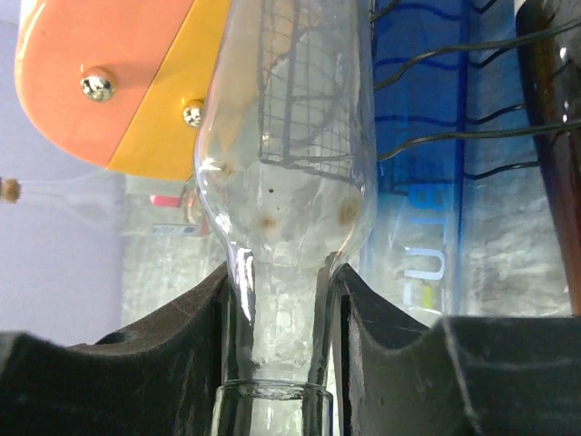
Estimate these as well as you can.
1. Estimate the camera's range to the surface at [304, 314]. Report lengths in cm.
11.3
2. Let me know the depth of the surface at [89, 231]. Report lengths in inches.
32.9
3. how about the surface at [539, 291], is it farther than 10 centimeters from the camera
Yes.
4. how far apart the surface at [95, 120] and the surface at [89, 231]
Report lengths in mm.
595
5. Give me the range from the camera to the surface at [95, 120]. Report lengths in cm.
31.3
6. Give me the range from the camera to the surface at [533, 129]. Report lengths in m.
0.205
